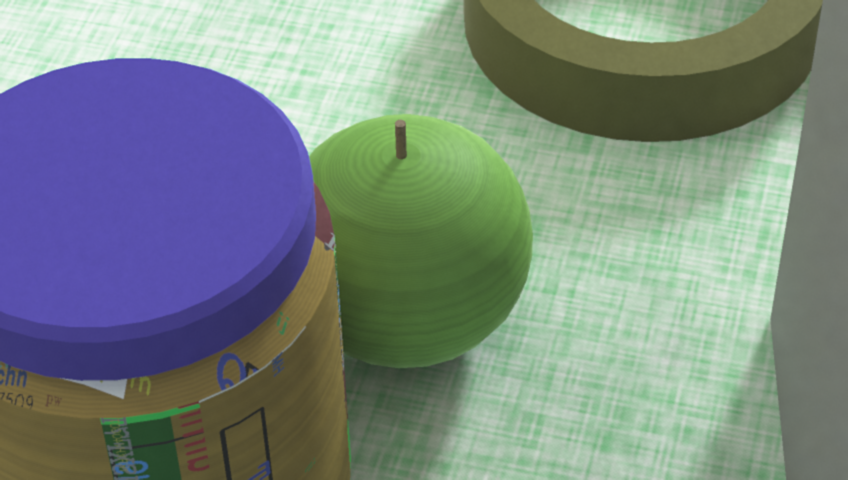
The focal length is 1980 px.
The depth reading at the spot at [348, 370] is 484 millimetres.
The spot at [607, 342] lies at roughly 489 millimetres from the camera.
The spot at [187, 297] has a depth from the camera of 368 millimetres.
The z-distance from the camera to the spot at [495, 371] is 483 millimetres.
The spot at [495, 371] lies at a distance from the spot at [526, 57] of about 96 millimetres.
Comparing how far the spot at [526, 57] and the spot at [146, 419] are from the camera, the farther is the spot at [526, 57].
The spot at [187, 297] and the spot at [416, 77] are 202 millimetres apart.
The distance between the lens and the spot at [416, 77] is 557 millimetres.
